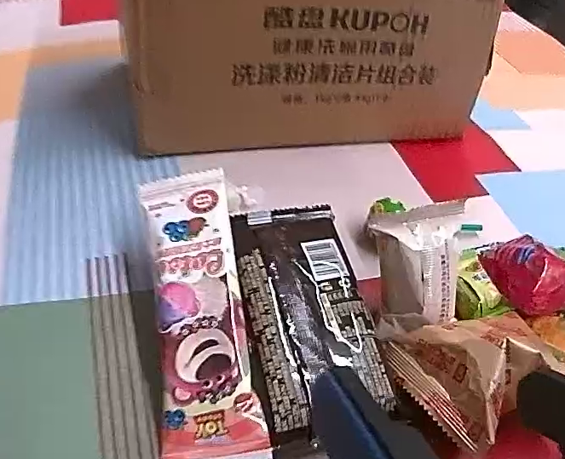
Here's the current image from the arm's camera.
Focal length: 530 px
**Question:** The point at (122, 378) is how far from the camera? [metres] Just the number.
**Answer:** 0.201

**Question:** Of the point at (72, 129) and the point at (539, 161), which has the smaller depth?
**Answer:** point at (72, 129)

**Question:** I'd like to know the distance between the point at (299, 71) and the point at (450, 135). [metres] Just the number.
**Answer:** 0.138

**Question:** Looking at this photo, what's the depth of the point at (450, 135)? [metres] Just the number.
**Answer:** 0.369

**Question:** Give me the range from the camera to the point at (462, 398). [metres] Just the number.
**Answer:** 0.187

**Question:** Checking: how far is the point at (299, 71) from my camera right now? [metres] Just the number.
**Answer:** 0.294

